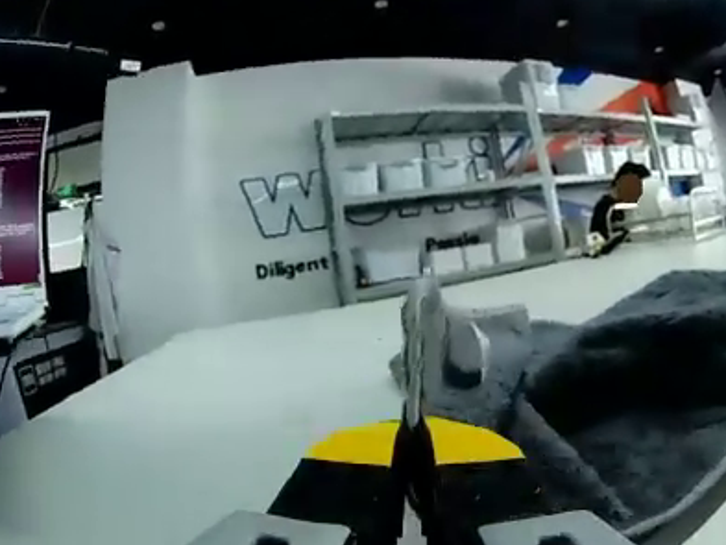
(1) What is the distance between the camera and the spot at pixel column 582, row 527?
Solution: It's roughly 50 millimeters from the lens.
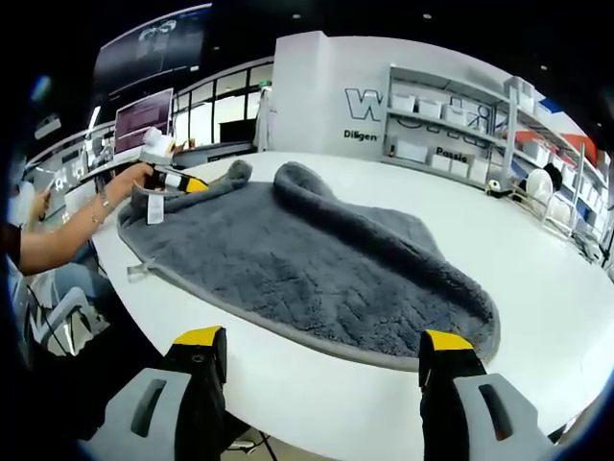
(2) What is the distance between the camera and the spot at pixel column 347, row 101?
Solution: It's roughly 2263 millimeters from the lens.
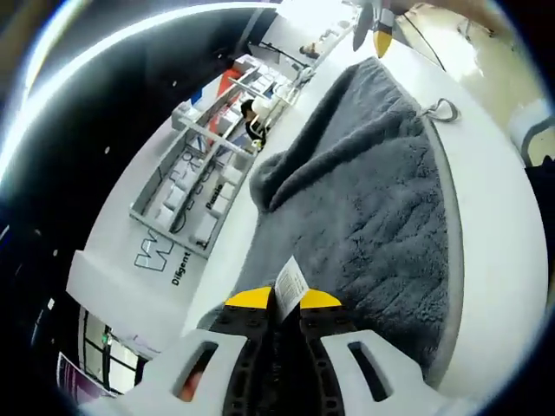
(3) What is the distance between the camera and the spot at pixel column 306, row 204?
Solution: It's roughly 238 millimeters from the lens.
